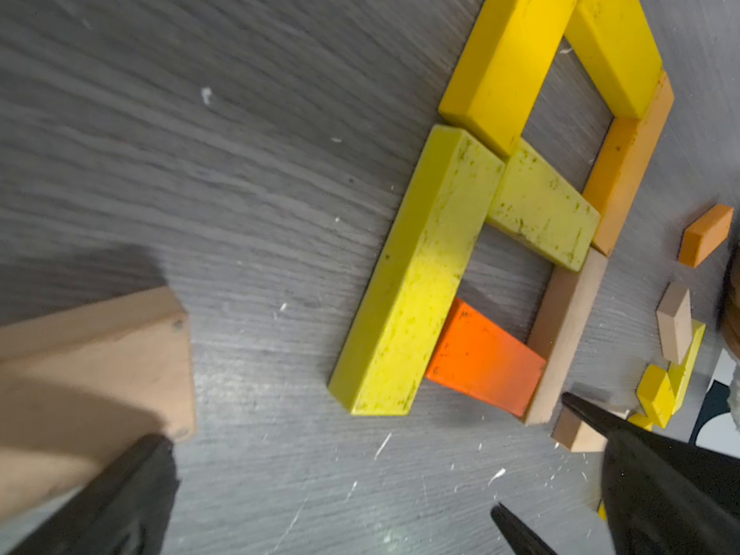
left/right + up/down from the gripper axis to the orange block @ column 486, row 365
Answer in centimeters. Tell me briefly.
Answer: Move 4.4 centimeters right and 4.4 centimeters down.
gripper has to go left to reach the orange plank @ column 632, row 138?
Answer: No
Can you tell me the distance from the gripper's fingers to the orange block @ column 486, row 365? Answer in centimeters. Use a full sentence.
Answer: Measured from the fingertips, the orange block @ column 486, row 365 is 9.4 centimeters away.
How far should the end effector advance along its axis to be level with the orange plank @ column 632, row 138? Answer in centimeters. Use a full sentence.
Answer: To be level with the orange plank @ column 632, row 138, the gripper must still advance 15.1 centimeters.
